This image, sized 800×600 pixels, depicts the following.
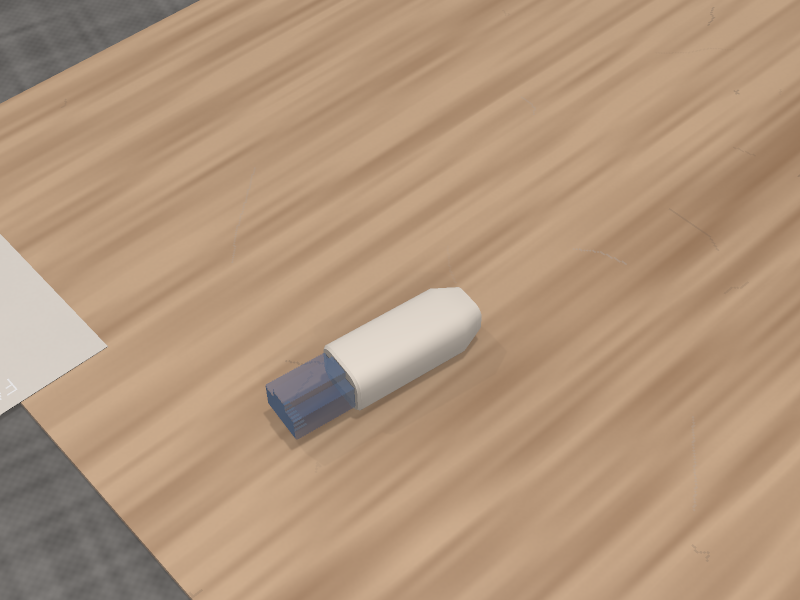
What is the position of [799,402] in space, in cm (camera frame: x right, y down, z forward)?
(8.6, 2.2, 26.7)

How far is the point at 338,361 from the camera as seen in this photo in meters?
0.261

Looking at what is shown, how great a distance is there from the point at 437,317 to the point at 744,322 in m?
0.072

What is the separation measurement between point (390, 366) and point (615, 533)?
0.188 feet

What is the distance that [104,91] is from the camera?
0.334 m

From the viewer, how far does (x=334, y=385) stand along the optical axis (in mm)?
260

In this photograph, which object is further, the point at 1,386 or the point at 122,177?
the point at 122,177

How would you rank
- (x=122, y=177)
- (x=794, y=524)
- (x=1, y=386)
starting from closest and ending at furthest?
(x=794, y=524), (x=1, y=386), (x=122, y=177)

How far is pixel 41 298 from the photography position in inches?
11.31

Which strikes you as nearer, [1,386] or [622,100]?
[1,386]

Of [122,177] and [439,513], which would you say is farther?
[122,177]

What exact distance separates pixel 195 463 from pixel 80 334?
1.78 inches

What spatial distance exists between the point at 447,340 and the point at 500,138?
76mm

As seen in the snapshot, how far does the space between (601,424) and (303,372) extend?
64 millimetres

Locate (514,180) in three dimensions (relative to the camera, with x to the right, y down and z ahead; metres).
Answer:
(0.029, -0.030, 0.311)

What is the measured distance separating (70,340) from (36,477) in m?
0.035

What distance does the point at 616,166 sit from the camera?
0.314 meters

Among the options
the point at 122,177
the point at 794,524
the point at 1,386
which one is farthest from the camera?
the point at 122,177

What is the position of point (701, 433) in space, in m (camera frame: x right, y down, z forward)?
(0.064, 0.028, 0.263)

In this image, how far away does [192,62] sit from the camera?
0.341 meters

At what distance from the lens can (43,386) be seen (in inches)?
10.68

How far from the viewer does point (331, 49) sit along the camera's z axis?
0.345m

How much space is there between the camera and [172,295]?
0.288 m
